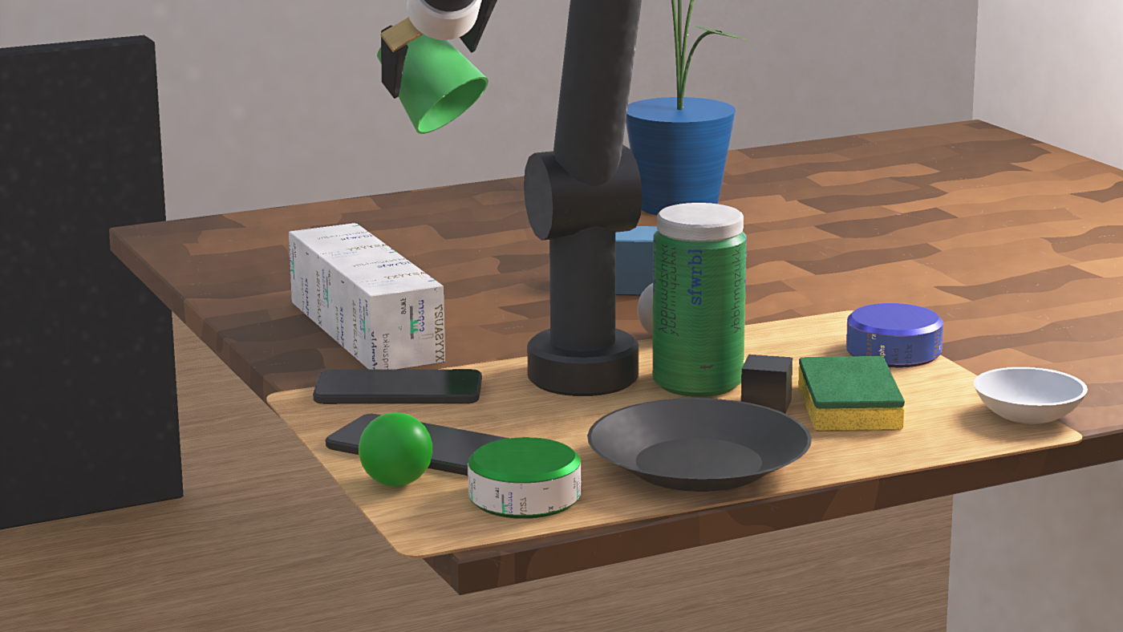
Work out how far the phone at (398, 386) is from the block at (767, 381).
0.31 metres
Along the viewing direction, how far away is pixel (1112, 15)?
2.64 metres
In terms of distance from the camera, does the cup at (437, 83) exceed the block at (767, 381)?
yep
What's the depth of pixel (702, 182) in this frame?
2.47 metres
